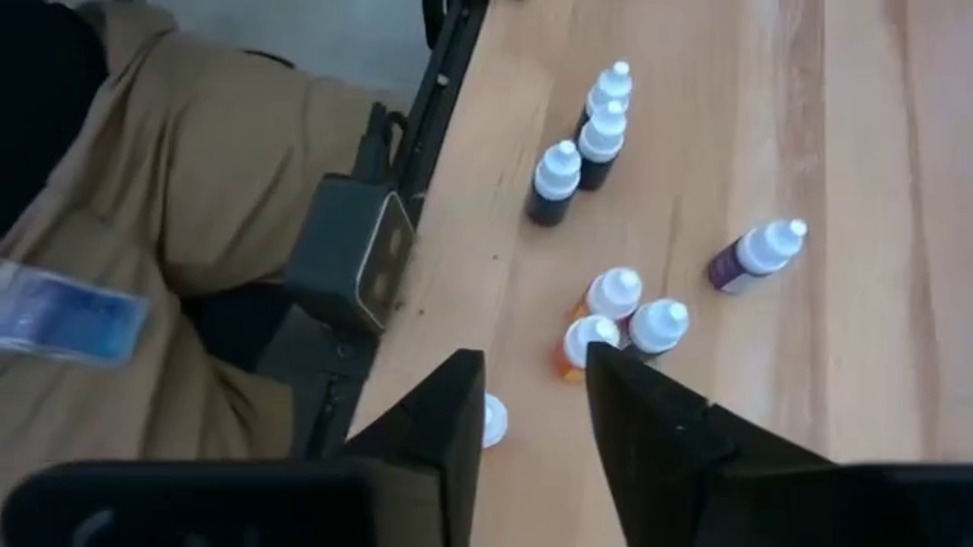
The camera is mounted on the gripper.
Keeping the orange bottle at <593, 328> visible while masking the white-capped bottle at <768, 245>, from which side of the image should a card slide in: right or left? right
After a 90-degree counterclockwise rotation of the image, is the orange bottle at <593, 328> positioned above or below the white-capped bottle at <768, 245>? below
